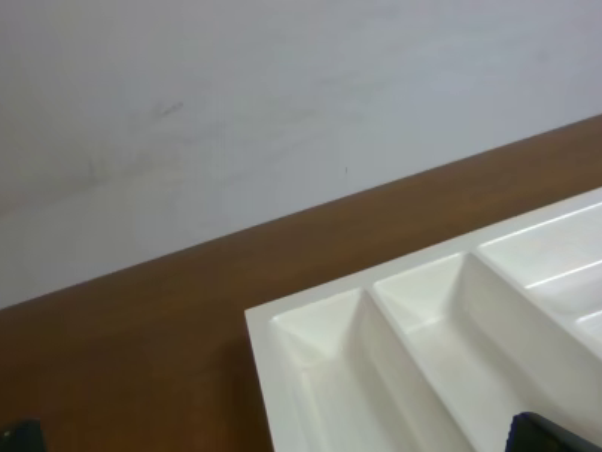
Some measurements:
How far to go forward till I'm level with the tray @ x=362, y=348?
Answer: 8.9 in or so.
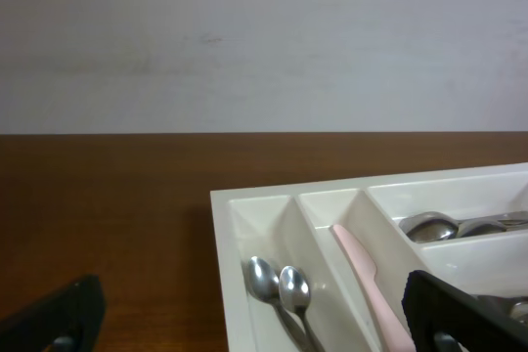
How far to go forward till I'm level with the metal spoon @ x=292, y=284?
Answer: 5.5 in or so.
